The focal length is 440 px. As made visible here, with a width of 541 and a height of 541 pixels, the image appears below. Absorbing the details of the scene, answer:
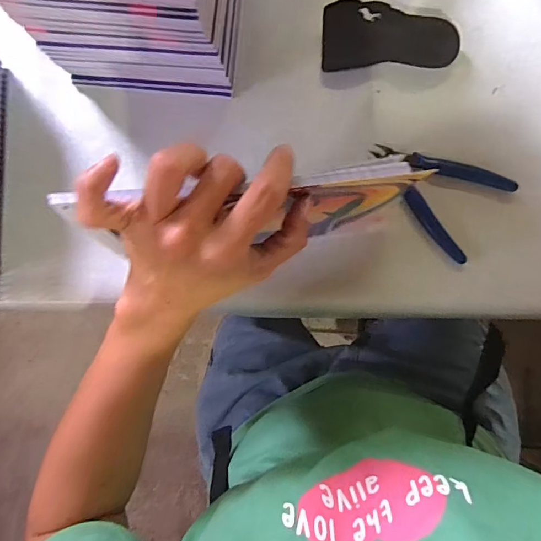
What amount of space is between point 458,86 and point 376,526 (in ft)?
1.181

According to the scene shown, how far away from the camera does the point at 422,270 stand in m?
0.380

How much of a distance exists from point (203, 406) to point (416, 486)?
0.326 metres

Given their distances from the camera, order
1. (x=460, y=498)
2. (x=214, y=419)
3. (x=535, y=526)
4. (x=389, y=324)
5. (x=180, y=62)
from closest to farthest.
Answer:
(x=535, y=526) → (x=460, y=498) → (x=180, y=62) → (x=214, y=419) → (x=389, y=324)

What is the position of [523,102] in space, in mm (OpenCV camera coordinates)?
(227, -151, 381)

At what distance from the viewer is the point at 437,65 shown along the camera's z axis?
38.6 centimetres

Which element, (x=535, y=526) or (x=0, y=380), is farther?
(x=0, y=380)

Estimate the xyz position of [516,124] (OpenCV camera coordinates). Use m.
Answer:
(0.219, -0.130, 0.379)

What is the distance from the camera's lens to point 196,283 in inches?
9.94

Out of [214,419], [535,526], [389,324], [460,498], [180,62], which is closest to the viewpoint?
[535,526]

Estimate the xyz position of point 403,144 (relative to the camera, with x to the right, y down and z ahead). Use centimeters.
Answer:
(11.9, -11.2, 38.4)

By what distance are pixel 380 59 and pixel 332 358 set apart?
33.1 cm

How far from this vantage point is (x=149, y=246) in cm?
23.8

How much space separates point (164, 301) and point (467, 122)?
1.003 ft

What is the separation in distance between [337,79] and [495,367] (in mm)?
361

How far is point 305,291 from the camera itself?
1.289 feet

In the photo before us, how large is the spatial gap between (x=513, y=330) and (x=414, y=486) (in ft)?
3.827

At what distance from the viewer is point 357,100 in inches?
15.41

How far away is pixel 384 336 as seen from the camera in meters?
0.567

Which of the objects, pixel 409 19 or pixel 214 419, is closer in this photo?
pixel 409 19

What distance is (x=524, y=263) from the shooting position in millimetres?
375

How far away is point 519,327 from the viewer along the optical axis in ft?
4.093

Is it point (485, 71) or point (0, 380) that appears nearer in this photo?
point (485, 71)
